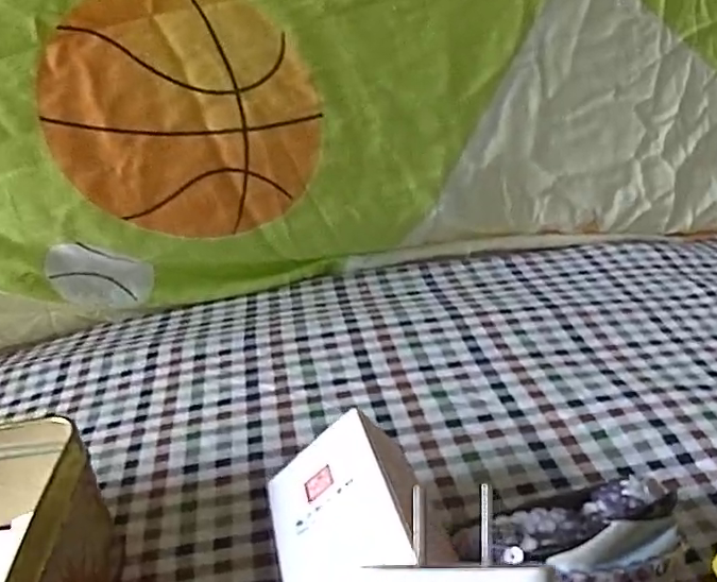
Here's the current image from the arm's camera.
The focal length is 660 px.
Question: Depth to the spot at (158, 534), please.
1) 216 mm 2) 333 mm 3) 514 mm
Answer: 1

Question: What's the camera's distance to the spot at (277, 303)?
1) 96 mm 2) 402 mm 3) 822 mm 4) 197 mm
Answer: 2

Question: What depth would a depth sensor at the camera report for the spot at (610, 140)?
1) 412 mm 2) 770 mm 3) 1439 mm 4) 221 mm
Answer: 1

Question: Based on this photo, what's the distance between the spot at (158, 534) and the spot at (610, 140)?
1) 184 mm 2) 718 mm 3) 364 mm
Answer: 3

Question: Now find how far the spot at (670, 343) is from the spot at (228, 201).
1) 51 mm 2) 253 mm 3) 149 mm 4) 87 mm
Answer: 2

